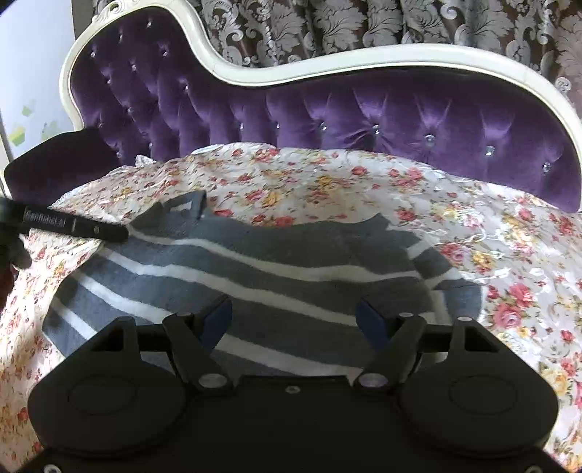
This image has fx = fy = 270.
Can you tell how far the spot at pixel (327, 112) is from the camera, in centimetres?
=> Approx. 40.8 centimetres.
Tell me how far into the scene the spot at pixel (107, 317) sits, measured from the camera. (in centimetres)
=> Approx. 17.6 centimetres.
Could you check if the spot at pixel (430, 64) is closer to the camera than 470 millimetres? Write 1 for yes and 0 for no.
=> 1
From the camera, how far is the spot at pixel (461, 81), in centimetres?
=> Approx. 28.2 centimetres.
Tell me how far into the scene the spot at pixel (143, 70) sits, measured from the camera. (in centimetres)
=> Approx. 51.2 centimetres.
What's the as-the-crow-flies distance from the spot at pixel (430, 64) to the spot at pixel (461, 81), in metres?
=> Approx. 0.053 metres.
